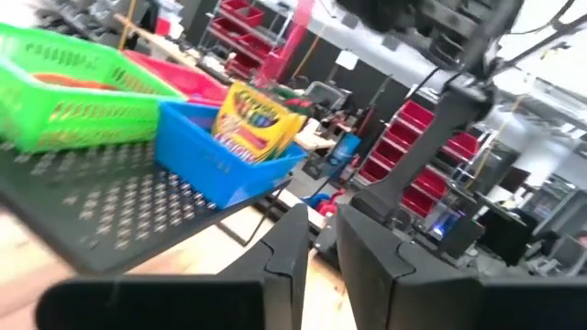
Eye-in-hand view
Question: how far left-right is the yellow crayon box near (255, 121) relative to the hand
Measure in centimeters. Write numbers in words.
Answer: five centimetres to the left

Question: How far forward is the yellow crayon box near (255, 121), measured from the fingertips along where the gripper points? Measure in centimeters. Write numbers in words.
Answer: twenty-two centimetres

